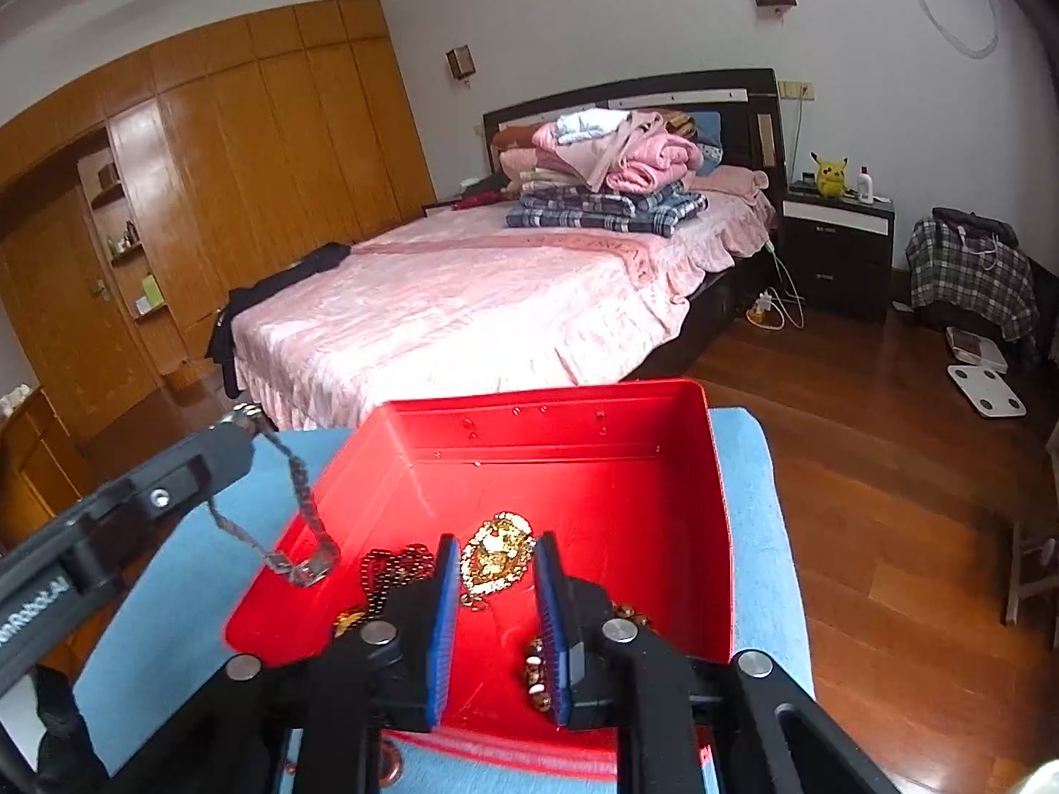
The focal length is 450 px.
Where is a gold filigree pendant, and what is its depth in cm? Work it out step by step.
Pixel: (497, 556)
Edges: (475, 532), (511, 586)
Size in the image = sqrt((511 - 475)^2 + (586 - 532)^2) = 65 px
Real size: about 1.9 cm
Distance = focal length * real size / size in the image = 450 * 1.9 / 65 = 13.2 cm
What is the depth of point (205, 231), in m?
2.322
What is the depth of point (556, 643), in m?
0.076
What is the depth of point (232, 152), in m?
2.219
